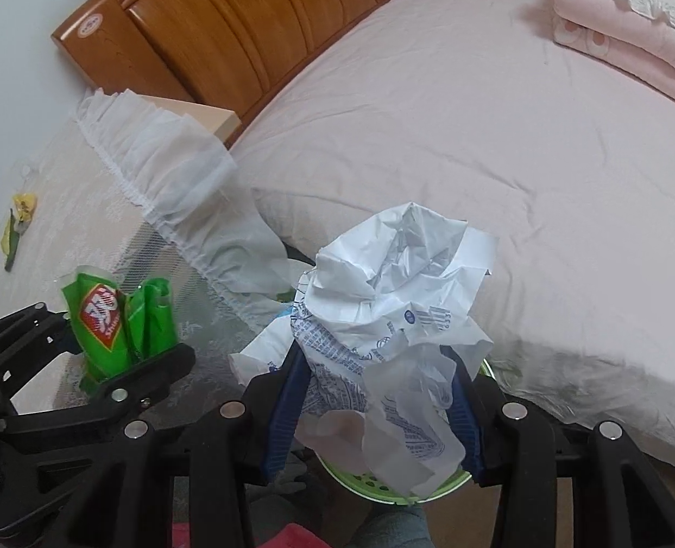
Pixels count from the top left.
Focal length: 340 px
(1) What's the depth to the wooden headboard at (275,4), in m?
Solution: 0.605 meters from the camera.
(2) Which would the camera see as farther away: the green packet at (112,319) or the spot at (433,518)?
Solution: The spot at (433,518) is further away.
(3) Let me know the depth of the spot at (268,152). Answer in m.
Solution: Around 0.694 meters.
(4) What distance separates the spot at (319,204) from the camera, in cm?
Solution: Close to 60.7 centimeters.
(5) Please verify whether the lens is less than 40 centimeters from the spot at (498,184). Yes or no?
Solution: No
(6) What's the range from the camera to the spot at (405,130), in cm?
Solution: 62.1 centimeters or so.
